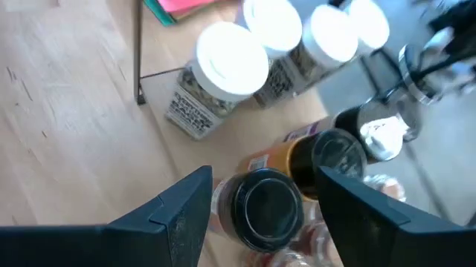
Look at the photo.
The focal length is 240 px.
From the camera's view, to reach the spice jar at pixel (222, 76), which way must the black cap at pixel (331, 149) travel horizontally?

left

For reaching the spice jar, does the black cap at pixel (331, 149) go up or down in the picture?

up

